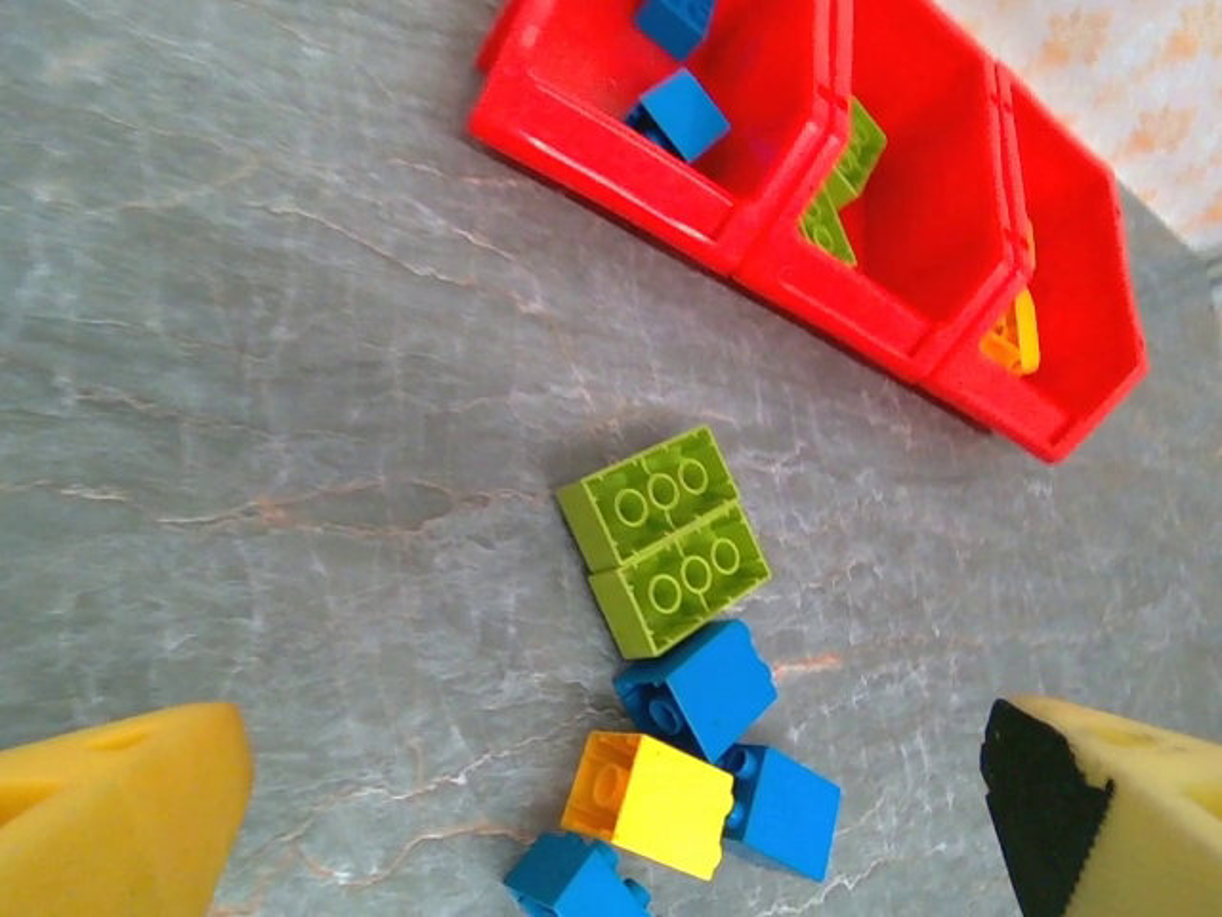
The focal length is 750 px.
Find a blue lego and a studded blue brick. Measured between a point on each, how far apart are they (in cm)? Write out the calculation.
Blue lego: at (697, 696), depth ≈ 24.2 cm
Studded blue brick: at (783, 816), depth ≈ 24.8 cm
Difference in the image plane ≈ 5.2 cm
Depth difference = 24.8 - 24.2 = 0.6 cm
Straight-line distance = sqrt(difference in the image plane^2 + depth difference^2) = sqrt(5.2^2 + 0.6^2) = 5.2 cm
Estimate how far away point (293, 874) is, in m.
0.20
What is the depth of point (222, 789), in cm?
9.0
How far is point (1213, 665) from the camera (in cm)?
52.3
